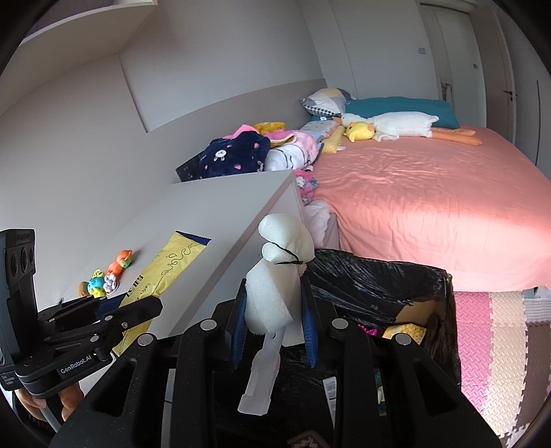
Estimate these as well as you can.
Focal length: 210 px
### Find the distance between the wrapper @ (165, 272) and the camera.
0.159 m

### distance camera the spot at pixel (377, 350)
0.065 m

### Quick sanity check: the spot at pixel (344, 274) more than 0.2 m out from the camera? True or false?
true

